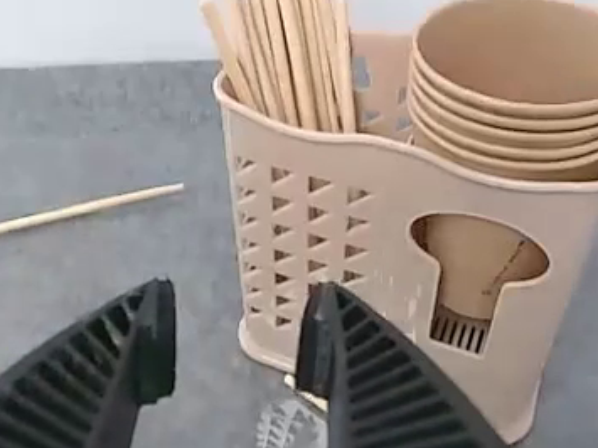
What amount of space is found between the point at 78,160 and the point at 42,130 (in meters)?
0.045

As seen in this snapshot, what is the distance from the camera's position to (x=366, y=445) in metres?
0.094

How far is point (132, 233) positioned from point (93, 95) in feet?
0.481

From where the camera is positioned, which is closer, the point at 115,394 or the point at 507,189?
the point at 115,394

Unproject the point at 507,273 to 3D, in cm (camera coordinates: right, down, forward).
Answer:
(7.5, 1.8, 28.5)

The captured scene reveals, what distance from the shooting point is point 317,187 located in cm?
29.0

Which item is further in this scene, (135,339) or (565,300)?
(565,300)

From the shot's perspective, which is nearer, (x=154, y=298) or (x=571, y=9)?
(x=154, y=298)

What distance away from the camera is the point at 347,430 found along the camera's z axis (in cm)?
9.7

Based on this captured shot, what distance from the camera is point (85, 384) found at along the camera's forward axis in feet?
0.336

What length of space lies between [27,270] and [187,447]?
5.74 inches

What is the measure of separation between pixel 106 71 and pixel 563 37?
37.5cm

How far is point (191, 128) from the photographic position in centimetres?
51.2

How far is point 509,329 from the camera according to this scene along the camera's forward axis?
0.303 metres

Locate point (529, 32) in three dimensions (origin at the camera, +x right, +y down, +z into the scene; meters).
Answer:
(0.084, -0.070, 0.280)

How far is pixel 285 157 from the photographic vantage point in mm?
282

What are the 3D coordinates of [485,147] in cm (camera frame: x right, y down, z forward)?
(5.9, -2.5, 24.5)

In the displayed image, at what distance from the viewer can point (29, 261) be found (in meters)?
0.429

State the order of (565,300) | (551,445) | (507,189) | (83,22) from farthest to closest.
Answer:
(83,22)
(551,445)
(565,300)
(507,189)

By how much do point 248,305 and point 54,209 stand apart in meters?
0.163

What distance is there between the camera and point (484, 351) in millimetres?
319

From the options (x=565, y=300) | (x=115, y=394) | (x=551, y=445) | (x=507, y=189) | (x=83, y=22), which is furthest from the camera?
(x=83, y=22)

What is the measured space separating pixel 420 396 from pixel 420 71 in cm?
16.6
